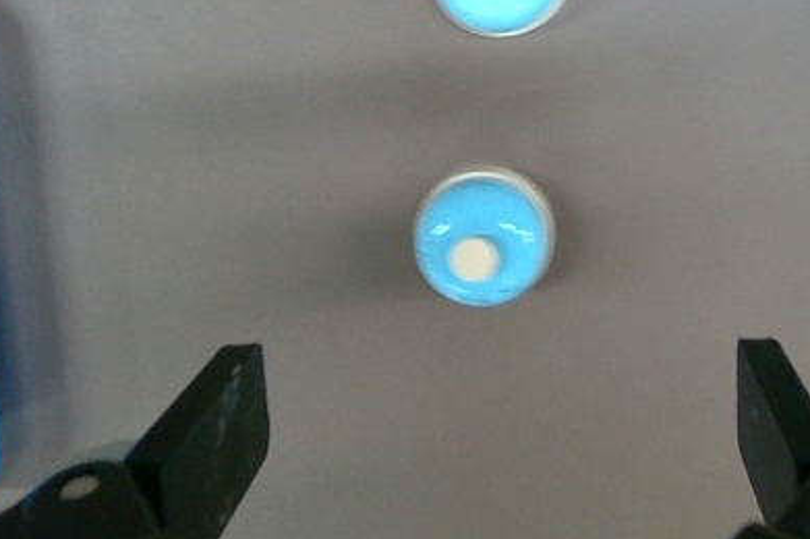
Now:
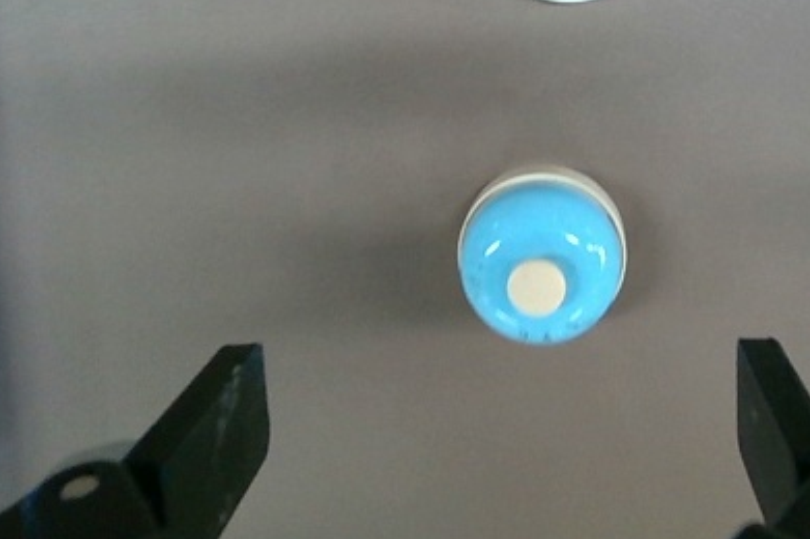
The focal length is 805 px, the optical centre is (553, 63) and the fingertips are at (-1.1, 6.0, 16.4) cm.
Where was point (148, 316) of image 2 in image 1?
[173, 290]
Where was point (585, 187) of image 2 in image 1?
[515, 182]
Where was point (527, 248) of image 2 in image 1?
[467, 230]
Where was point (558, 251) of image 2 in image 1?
[491, 233]
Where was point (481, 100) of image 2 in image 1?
[433, 114]
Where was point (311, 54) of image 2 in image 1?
[300, 79]
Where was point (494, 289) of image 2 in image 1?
[441, 262]
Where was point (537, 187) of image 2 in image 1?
[476, 183]
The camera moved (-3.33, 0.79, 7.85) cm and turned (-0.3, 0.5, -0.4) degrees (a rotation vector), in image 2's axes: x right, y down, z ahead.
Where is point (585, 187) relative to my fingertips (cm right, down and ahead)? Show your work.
Same point in image 1: (515, 182)
Lens distortion: small
With the camera's turn undone = (515, 182) rotated by (0.3, -0.5, 0.4) degrees = (507, 177)
Shift in x = 507 - 585 = -78 px
Pixels from centre = 507 - 553 = -46 px
Depth = (focal length * move right - pixels from centre * move ahead) / shift = (805 * (-3.33) - (-46) * 7.85) / (-78) = (-2680.65 - (-361.1)) / (-78) = -2319.55 / (-78) = 29.7 cm
Right of the camera = (x - centre x) * depth / focal length = (585 - 553) * 29.7 / 805 = 1.2 cm
Down from the camera = (y - centre y) * depth / focal length = (187 - 63) * 29.7 / 805 = 4.6 cm
From the fingertips = (right, down, depth) - fingertips = (1.2, 4.6, 29.7) - (-1.1, 6.0, 16.4) = (2.3, -1.4, 13.3) cm
Is that point where the fingertips would close? no
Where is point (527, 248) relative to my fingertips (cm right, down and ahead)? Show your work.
Same point in image 1: (467, 230)
Lens distortion: small
With the camera's turn undone = (467, 230) rotated by (0.3, -0.5, 0.4) degrees = (459, 225)
Shift in x = 459 - 527 = -68 px
Pixels from centre = 459 - 553 = -94 px
Depth = (focal length * move right - pixels from centre * move ahead) / shift = (805 * (-3.33) - (-94) * 7.85) / (-68) = (-2680.65 - (-737.9)) / (-68) = -1942.75 / (-68) = 28.6 cm
Right of the camera = (x - centre x) * depth / focal length = (527 - 553) * 28.6 / 805 = -0.9 cm
Down from the camera = (y - centre y) * depth / focal length = (248 - 63) * 28.6 / 805 = 6.6 cm
From the fingertips = (right, down, depth) - fingertips = (-0.9, 6.6, 28.6) - (-1.1, 6.0, 16.4) = (0.2, 0.6, 12.2) cm
Is that point where the fingertips would close? no
